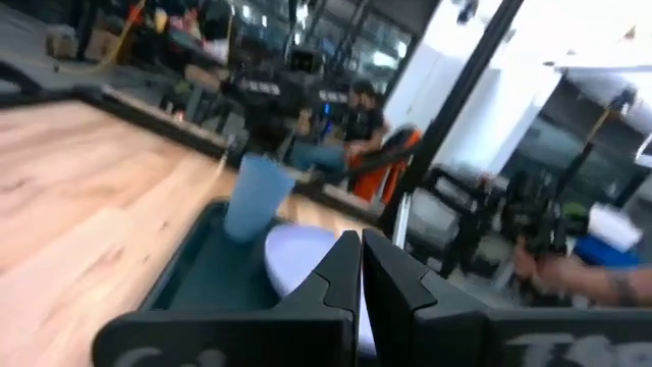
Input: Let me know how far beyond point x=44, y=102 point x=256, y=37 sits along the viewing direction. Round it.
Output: approximately 3.6 m
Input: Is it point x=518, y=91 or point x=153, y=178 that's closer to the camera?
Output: point x=153, y=178
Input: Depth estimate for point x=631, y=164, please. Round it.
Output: approximately 3.7 m
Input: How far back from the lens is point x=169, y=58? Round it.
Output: approximately 4.0 m
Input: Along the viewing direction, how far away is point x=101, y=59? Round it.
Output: approximately 3.9 m
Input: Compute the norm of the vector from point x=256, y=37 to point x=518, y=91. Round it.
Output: approximately 3.2 m
